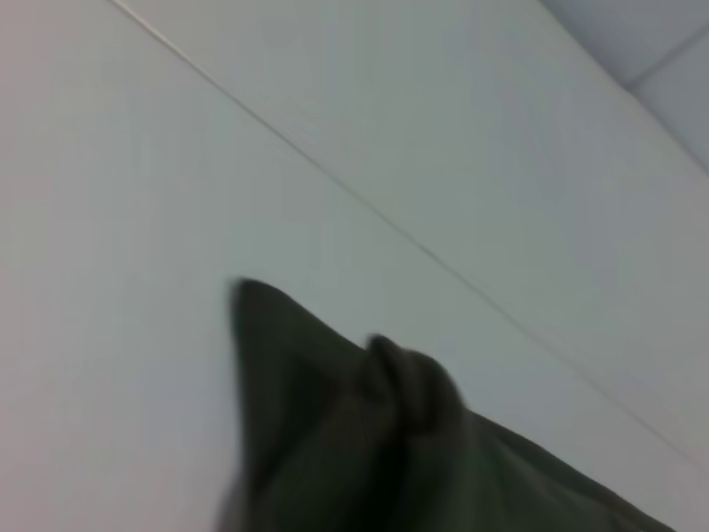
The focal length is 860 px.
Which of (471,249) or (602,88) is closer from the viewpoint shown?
(471,249)

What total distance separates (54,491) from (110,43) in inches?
6.55

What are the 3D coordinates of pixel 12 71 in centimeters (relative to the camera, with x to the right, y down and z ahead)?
(-9.9, -5.7, 24.5)

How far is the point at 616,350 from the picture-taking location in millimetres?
488

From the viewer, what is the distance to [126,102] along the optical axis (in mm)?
279

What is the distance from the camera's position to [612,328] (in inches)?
19.83

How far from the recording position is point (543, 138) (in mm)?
625

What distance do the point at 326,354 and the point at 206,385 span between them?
0.053 meters

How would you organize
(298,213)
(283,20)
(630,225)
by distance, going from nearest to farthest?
(298,213) → (283,20) → (630,225)

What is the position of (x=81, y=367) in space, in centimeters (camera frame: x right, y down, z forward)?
(-6.6, 2.4, 20.5)

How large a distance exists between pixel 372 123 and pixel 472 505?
20.3 centimetres

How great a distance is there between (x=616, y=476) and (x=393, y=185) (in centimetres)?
16.3

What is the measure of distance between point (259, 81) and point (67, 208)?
144mm

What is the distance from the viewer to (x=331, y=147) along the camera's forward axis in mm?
371

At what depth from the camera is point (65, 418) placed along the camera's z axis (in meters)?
0.194

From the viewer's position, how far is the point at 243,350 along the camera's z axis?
25.1 cm

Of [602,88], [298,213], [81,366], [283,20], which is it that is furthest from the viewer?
[602,88]

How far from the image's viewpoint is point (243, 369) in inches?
9.72

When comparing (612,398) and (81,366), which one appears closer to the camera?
(81,366)

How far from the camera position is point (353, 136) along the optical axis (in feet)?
1.292

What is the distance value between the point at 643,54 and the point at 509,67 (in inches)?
12.76

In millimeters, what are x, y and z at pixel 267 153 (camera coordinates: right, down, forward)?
(-33, -43, 328)

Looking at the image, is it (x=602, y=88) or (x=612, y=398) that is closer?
(x=612, y=398)
